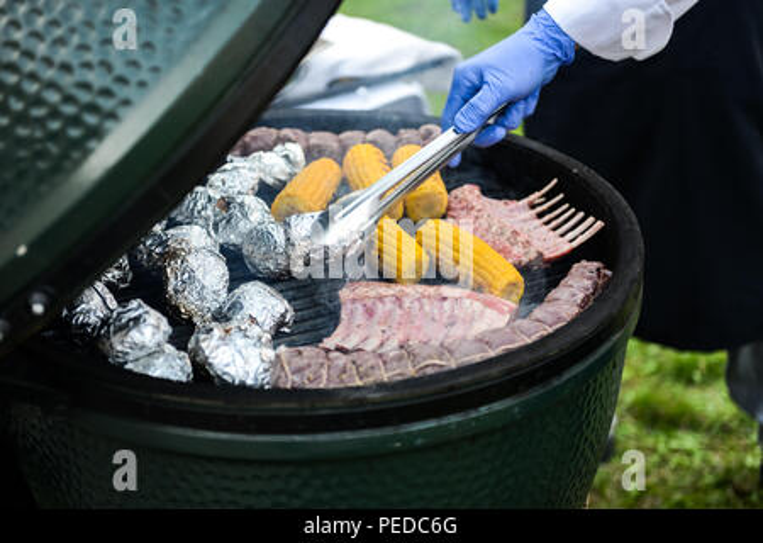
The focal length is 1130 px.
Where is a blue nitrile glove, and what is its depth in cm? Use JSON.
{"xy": [506, 80], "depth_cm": 151.0}
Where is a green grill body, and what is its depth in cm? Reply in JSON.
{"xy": [343, 462], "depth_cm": 119.2}
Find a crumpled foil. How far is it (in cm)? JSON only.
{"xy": [234, 353], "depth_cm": 127.6}
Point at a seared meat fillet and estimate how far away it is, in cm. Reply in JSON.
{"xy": [448, 350], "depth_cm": 128.8}
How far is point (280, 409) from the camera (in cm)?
116.1
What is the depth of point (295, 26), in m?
1.087
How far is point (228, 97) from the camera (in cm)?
107.6
